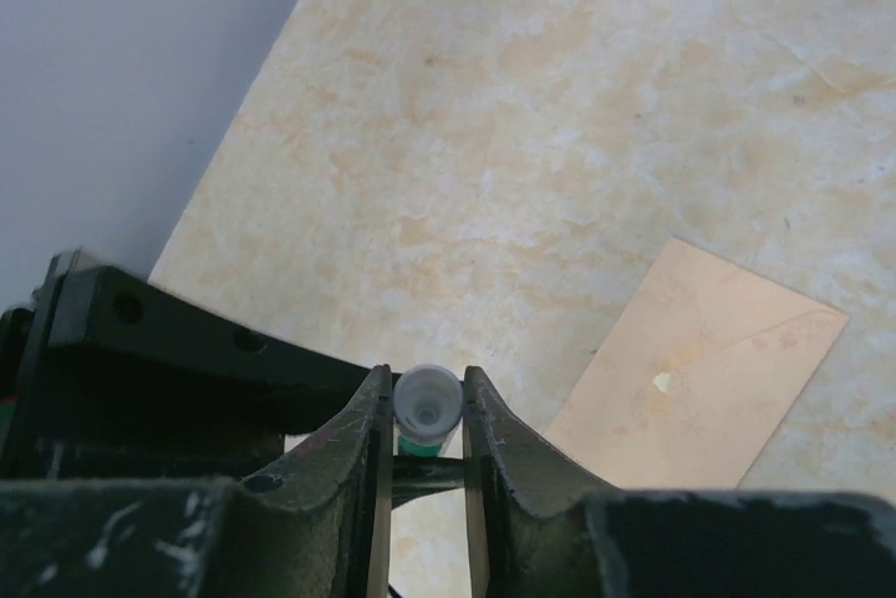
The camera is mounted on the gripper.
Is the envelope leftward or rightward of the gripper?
right
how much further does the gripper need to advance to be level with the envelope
11.7 cm
